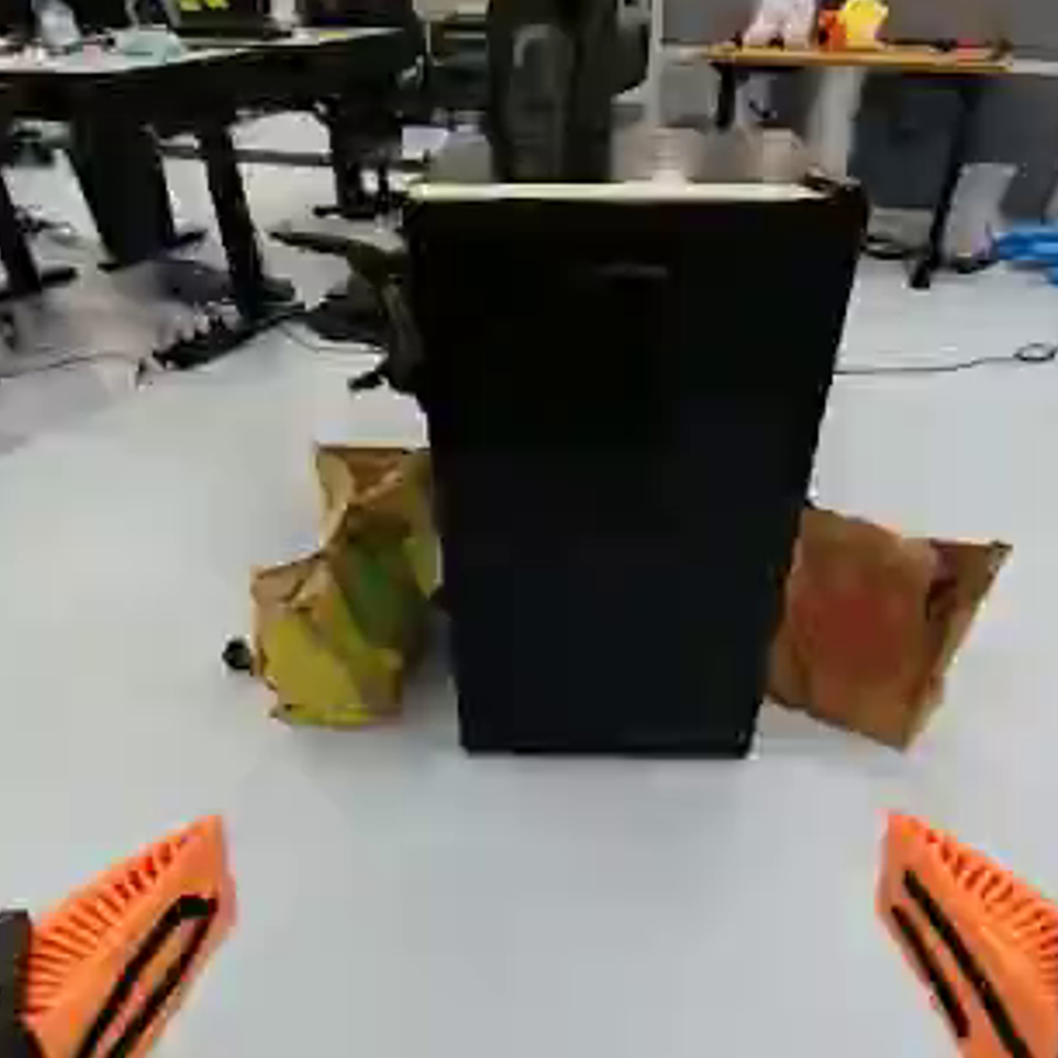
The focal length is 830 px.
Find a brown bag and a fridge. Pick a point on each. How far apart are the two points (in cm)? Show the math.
Brown bag: at (882, 622), depth ≈ 131.0 cm
Fridge: at (636, 480), depth ≈ 100.8 cm
Gap in the image plane ≈ 45.2 cm
Depth gap = 131.0 - 100.8 = 30.2 cm
Distance = √(gap in the image plane² + depth gap²) = √(45.2² + 30.2²) = 54.4 cm
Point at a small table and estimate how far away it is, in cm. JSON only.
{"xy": [862, 57], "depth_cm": 272.8}
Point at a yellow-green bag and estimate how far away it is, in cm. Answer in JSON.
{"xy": [348, 591], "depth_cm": 135.0}
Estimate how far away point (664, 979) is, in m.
1.028
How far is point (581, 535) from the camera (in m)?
1.064
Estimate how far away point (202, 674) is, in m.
1.477
